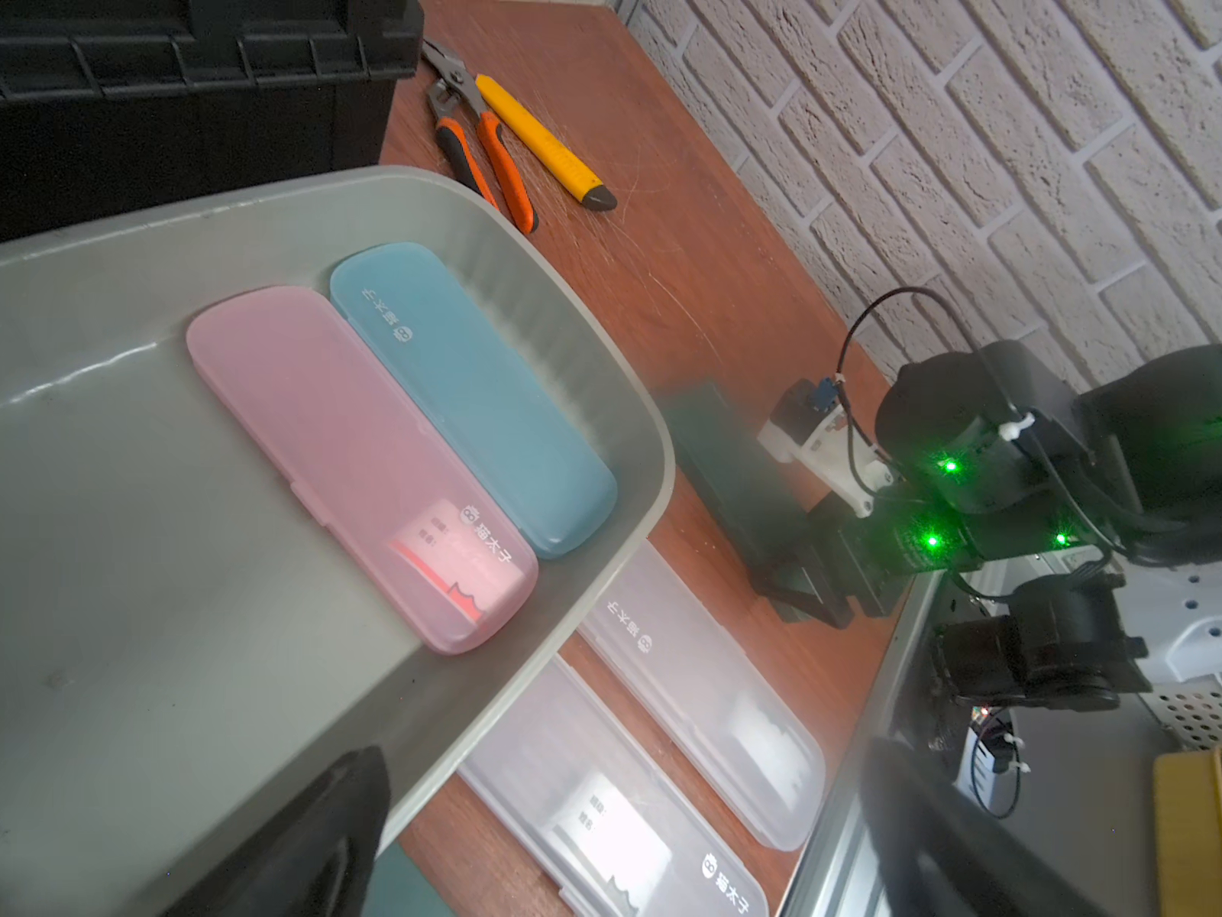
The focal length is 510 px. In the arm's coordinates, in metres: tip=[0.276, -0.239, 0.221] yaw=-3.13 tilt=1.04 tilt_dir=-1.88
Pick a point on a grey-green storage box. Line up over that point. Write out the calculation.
Grey-green storage box: at (105, 516)
Going straight down, the gripper lands at: (461, 765)
Error right in the image ≈ -0.157 m
Error up in the image ≈ 0.092 m
Image right, in the arm's axes = (cos(yaw), sin(yaw)) = (cos(-3.13), sin(-3.13)) = (-1.000, -0.012)
Image up, in the arm's axes = (-sin(yaw), cos(yaw)) = (0.012, -1.000)
Move = error right * image right + error up * image up = -0.157 * (-1.000, -0.012) + 0.092 * (0.012, -1.000) = (0.158, -0.090) m
New position = tip + move = (0.276, -0.239) + (0.158, -0.090) = (0.434, -0.329) m
Distance to move = sqrt(0.158^2 + (-0.090)^2) = 0.182 m
Already lined up (within 0.02 m)? 0.182 >= 0.02, so no
